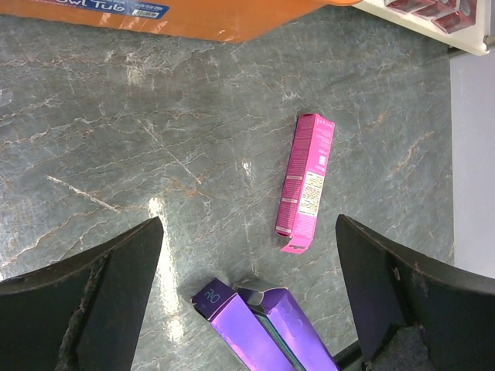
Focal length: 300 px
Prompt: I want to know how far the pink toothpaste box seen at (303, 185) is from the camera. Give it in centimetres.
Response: 37.8 cm

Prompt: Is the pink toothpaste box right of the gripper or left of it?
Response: Right

